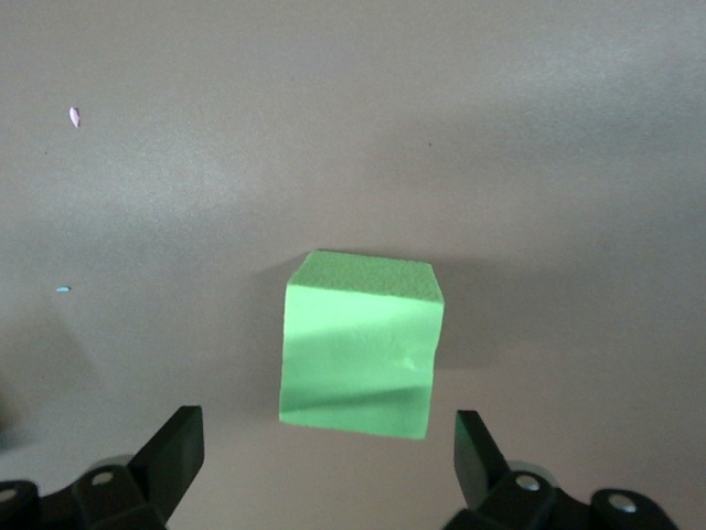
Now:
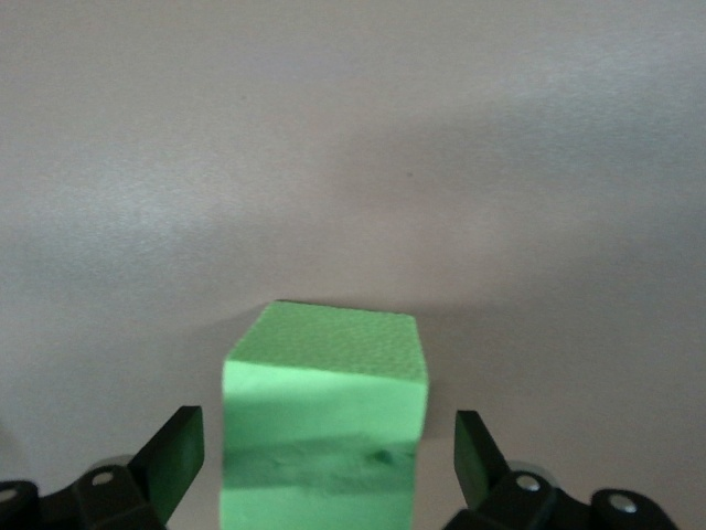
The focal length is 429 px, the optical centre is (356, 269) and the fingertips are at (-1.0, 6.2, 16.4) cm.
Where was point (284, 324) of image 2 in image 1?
[326, 264]
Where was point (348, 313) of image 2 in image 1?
[376, 259]
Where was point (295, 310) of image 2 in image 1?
[333, 256]
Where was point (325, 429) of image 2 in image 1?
[363, 341]
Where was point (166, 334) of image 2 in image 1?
[222, 277]
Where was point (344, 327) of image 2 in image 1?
[375, 268]
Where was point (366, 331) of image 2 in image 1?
[393, 271]
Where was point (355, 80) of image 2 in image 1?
[387, 65]
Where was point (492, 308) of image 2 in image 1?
[498, 259]
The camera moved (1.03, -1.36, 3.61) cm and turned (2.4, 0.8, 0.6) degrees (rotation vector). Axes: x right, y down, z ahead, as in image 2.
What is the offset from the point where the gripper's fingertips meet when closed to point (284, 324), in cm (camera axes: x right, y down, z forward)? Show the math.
Same point in image 1: (326, 264)
Lens distortion: small
With the camera's turn undone = (326, 264) rotated by (-2.4, -0.8, -0.6) degrees = (320, 282)
Shift in y = 282 − 324 = -42 px
Pixels from centre = 282 − 269 = 13 px
Depth = (focal length × move down − pixels from centre × move ahead) / shift = (429 × (-1.36) − 13 × 3.61) / (-42) = (-583.44 − 46.93) / (-42) = -630.37 / (-42) = 15.0 cm
Right of the camera = (x − centre x) × depth / focal length = (284 − 356) × 15.0 / 429 = -2.5 cm
Down from the camera = (y − centre y) × depth / focal length = (324 − 269) × 15.0 / 429 = 1.9 cm
Offset = (right, down, depth) − fingertips = (-2.5, 1.9, 15.0) − (-1.0, 6.2, 16.4) = (-1.5, -4.3, -1.4) cm
Is that point where the fingertips would close? no
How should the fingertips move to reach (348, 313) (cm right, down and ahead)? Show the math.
Same point in image 1: (376, 259)
Lens distortion: small
With the camera's turn undone = (376, 259) rotated by (-2.4, -0.8, -0.6) degrees = (370, 277)
Shift in y = 277 − 313 = -36 px
Pixels from centre = 277 − 269 = 8 px
Depth = (focal length × move down − pixels from centre × move ahead) / shift = (429 × (-1.36) − 8 × 3.61) / (-36) = (-583.44 − 28.88) / (-36) = -612.32 / (-36) = 17.0 cm
Right of the camera = (x − centre x) × depth / focal length = (348 − 356) × 17.0 / 429 = -0.3 cm
Down from the camera = (y − centre y) × depth / focal length = (313 − 269) × 17.0 / 429 = 1.7 cm
Offset = (right, down, depth) − fingertips = (-0.3, 1.7, 17.0) − (-1.0, 6.2, 16.4) = (0.7, -4.5, 0.6) cm
Is that point where the fingertips would close? no
